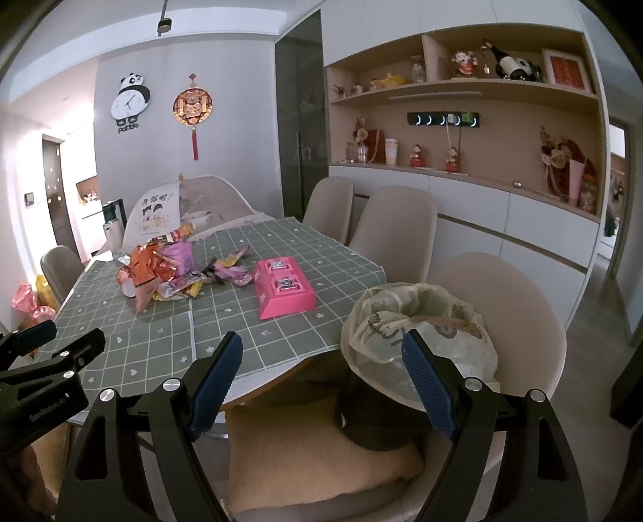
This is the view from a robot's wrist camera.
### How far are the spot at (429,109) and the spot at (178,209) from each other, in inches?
55.2in

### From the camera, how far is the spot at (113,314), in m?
0.415m

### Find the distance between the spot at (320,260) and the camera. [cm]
62.8cm

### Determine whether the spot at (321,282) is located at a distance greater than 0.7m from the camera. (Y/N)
N

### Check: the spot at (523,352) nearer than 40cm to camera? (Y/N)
Y

